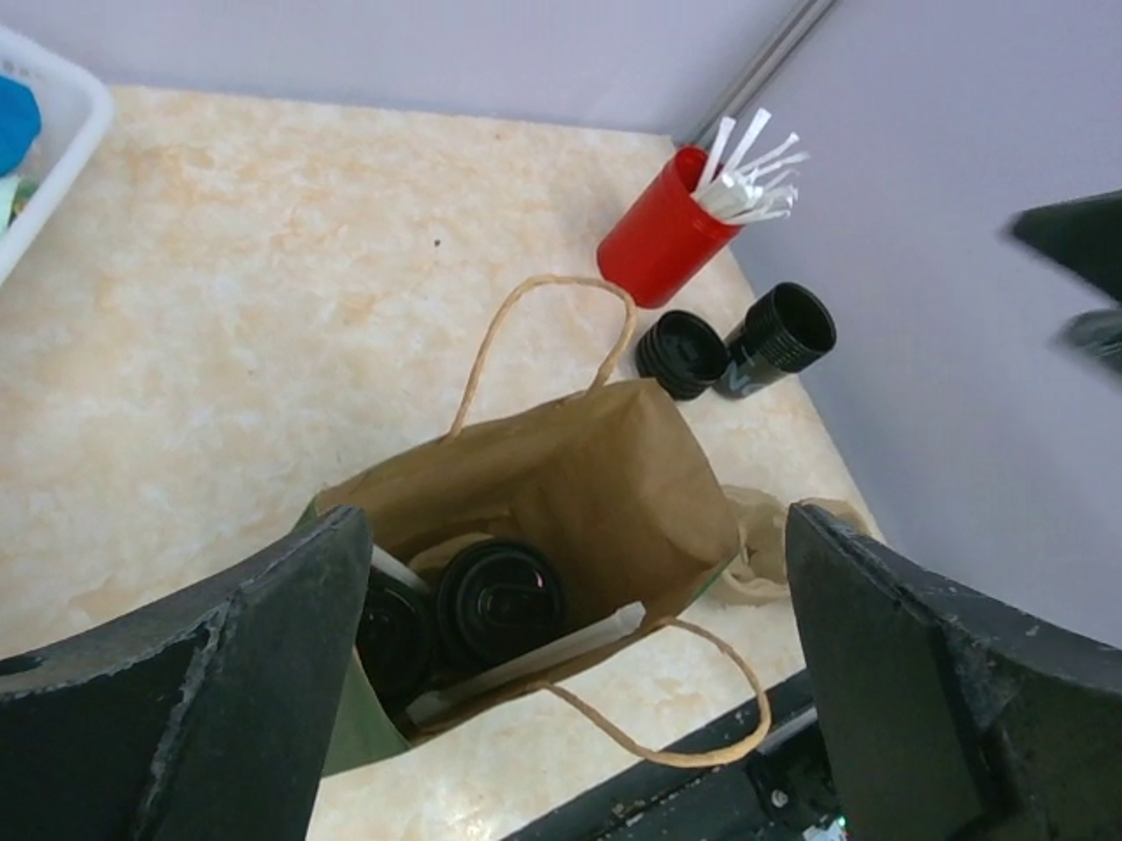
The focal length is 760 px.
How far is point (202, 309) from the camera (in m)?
0.615
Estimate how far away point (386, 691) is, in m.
0.442
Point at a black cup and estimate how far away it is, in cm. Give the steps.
Pixel: (782, 337)
Edge pixels: (745, 315), (789, 374)
Apparent span = sqrt((789 - 745)**2 + (374 - 315)**2) = 74 px
Physical span ~ 7.8 cm
Depth = focal length * physical span / apparent span = 760 * 7.8 / 74 = 80.1 cm
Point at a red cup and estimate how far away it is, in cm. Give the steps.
Pixel: (663, 240)
Edge pixels: (638, 198), (704, 263)
Apparent span = sqrt((704 - 638)**2 + (263 - 198)**2) = 93 px
Physical span ~ 10.0 cm
Depth = focal length * physical span / apparent span = 760 * 10.0 / 93 = 81.7 cm
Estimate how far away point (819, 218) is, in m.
0.995
